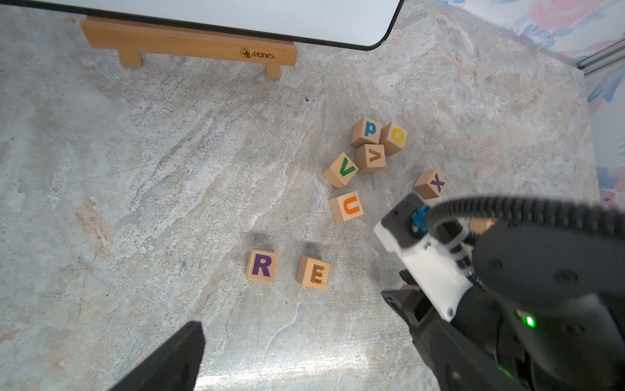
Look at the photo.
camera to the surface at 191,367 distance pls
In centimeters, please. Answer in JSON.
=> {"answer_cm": 8.6}
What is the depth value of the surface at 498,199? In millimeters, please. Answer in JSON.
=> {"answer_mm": 100}
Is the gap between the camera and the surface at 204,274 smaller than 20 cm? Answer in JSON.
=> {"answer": false}
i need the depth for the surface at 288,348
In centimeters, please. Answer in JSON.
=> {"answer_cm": 28.0}
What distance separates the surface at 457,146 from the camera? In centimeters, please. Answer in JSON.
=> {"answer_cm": 40.5}
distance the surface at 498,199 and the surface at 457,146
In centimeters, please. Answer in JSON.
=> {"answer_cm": 35.8}
